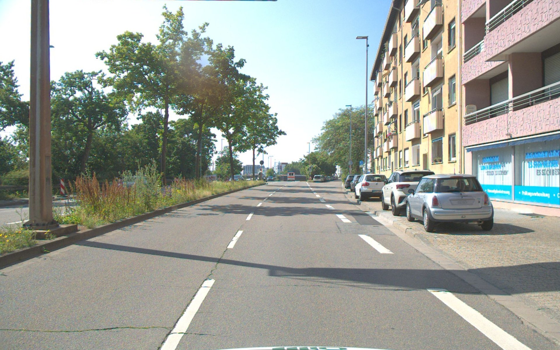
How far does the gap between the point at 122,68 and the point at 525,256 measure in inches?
737

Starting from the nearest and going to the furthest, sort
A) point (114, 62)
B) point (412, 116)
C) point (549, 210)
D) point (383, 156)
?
point (549, 210)
point (114, 62)
point (412, 116)
point (383, 156)

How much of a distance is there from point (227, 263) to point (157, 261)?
1226mm

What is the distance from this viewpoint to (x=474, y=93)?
22229 mm

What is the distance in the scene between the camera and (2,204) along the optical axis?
86.0ft

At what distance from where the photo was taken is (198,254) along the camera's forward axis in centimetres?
902

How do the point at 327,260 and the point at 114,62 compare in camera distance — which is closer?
the point at 327,260

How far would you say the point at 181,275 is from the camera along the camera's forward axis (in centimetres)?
705

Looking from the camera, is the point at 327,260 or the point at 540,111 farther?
the point at 540,111

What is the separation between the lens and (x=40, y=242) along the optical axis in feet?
30.7

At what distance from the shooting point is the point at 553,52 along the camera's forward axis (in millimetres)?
16701

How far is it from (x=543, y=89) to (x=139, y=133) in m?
48.4

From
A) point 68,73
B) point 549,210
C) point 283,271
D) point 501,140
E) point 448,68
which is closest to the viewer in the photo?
point 283,271

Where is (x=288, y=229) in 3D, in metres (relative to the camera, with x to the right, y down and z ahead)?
(0.12, 1.53, 13.25)

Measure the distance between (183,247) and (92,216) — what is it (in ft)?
14.2

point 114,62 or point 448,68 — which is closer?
point 114,62

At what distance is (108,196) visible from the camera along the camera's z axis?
13.6 m

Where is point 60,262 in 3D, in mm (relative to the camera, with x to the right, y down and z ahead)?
(-3745, 1446, 7870)

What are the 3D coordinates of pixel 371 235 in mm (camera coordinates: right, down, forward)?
(2248, 1553, 12152)

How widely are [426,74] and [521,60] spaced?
1095 centimetres

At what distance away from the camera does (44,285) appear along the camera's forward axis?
6291 mm

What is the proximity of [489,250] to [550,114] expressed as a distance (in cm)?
761

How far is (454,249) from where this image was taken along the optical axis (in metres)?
9.83
